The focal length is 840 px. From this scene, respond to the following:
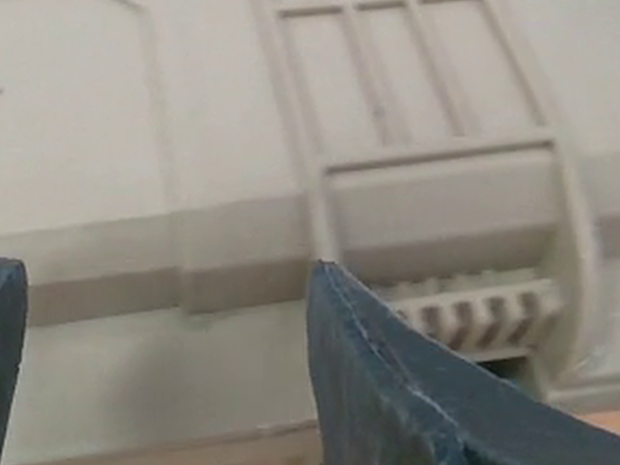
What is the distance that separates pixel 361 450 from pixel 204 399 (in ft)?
0.287

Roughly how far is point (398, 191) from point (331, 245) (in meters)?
0.019

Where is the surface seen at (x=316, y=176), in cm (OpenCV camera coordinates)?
(0.1, -1.2, 17.7)

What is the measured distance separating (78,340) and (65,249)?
26 millimetres

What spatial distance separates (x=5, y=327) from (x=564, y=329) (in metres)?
0.125

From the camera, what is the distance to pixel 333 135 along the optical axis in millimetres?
185

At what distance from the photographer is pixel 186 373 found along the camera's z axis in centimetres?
18.6

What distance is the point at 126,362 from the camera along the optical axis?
0.607 ft

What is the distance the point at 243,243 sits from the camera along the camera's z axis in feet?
0.571

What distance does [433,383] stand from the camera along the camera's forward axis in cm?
9.4

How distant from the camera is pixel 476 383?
95 mm

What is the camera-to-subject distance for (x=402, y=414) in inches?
3.35

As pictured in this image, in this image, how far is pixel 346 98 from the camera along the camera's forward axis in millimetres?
191

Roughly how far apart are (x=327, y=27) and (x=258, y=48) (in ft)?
0.060

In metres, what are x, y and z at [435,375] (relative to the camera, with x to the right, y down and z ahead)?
(0.014, 0.016, 0.097)

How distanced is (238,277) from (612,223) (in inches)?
3.25

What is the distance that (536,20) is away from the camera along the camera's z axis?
0.691 ft

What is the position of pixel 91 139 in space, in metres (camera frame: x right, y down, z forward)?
(-0.048, -0.020, 0.180)
